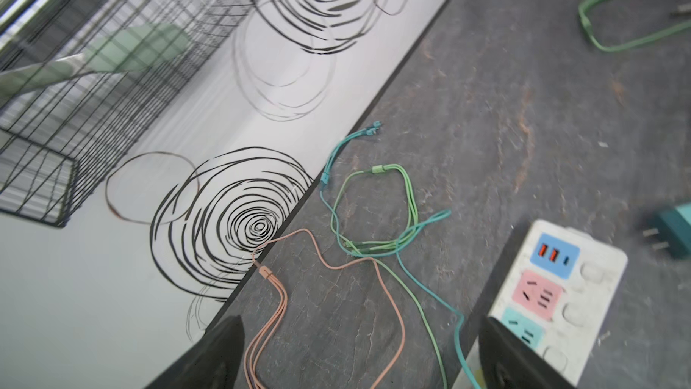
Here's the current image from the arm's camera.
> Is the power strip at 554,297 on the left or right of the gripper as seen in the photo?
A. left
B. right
B
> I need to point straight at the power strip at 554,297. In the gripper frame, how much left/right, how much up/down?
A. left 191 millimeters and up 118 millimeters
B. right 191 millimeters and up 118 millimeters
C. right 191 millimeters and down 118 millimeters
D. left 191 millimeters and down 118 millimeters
C
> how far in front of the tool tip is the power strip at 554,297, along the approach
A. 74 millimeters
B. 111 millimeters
B
